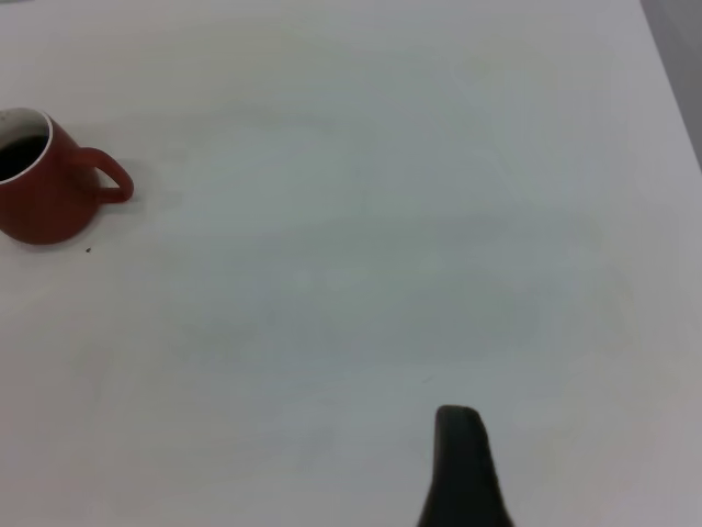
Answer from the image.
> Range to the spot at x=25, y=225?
~546 millimeters
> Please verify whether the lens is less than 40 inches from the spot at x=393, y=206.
yes
